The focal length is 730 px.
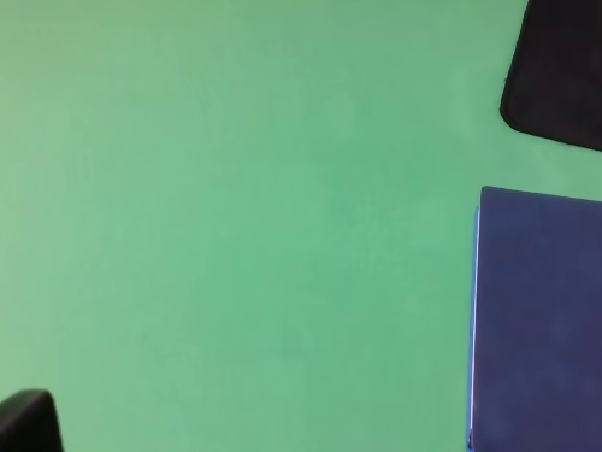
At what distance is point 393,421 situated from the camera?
0.36 metres

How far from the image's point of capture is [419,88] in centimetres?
48.1

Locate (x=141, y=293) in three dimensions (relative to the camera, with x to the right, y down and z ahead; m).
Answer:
(-0.086, 0.037, 0.399)

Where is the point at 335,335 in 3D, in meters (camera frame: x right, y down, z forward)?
(0.018, 0.058, 0.384)

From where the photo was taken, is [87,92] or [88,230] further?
[87,92]

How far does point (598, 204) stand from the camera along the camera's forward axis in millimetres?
412

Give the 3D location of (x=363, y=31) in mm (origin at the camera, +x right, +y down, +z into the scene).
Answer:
(43, -134, 509)

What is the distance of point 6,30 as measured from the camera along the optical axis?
0.51 metres

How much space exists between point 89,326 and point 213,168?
119 millimetres

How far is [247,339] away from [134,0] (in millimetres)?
274

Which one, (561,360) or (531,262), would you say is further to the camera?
(531,262)

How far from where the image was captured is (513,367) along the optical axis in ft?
1.20

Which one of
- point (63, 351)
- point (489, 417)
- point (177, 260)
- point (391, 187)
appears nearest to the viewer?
point (489, 417)

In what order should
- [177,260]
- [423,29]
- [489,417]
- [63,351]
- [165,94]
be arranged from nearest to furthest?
[489,417] → [63,351] → [177,260] → [165,94] → [423,29]

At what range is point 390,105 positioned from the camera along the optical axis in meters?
0.47

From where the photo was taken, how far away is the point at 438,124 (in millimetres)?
464

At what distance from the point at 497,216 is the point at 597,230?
0.06 metres

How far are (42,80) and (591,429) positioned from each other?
38.6cm

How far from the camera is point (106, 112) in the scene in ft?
1.54

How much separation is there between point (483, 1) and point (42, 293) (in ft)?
1.17

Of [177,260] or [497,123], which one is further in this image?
[497,123]

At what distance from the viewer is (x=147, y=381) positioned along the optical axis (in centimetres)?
37.1

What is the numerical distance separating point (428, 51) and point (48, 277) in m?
0.28
